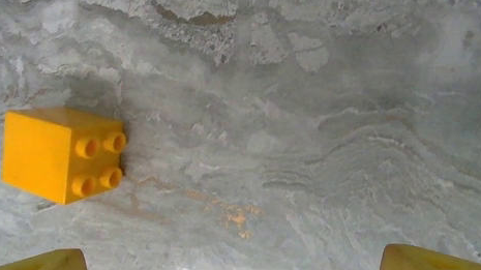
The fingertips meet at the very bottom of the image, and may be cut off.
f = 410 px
Query: Lateral offset, tool tip to the orange-yellow brick at (63, 155) in cm?
Result: left 7 cm
